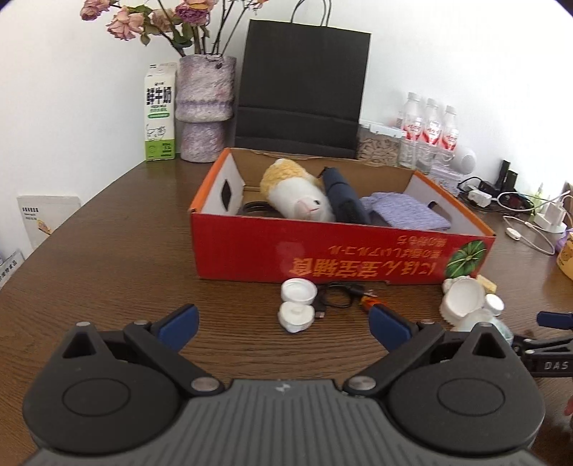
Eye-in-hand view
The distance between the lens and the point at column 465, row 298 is 8 in.
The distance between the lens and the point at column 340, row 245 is 9 in.
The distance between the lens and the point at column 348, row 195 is 10 in.
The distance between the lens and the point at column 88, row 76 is 20 in.
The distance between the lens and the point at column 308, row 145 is 21 in.
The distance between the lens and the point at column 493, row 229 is 17 in.
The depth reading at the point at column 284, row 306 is 8 in.
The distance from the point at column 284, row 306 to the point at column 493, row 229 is 20 in.
